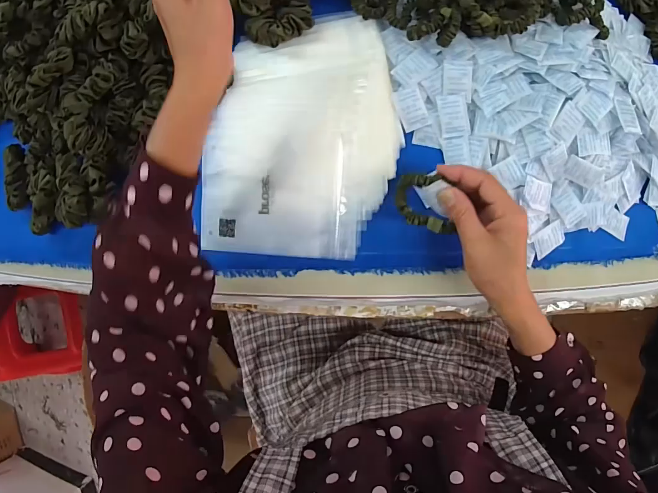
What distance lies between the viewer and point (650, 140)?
0.345 meters

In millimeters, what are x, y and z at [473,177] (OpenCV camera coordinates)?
(128, -61, 321)

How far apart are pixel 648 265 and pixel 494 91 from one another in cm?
31.4

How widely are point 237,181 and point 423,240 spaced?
0.219 metres

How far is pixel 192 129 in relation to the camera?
0.272 meters

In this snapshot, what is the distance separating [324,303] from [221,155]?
20.6 centimetres

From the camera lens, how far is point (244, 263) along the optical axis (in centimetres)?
43.9

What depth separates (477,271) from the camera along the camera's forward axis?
0.321 m

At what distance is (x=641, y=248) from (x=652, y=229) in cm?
3.5

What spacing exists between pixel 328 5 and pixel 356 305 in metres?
0.373

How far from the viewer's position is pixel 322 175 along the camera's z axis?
0.419 metres

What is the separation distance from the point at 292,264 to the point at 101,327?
221mm

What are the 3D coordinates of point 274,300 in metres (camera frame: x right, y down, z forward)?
(-0.063, 0.062, 0.436)

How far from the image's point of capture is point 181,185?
0.930 feet

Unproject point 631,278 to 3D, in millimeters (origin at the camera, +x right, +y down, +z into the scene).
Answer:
(383, 49, 377)

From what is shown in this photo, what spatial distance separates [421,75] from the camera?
1.298 feet

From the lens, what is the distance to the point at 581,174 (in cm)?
35.9

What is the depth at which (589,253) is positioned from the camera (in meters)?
0.391
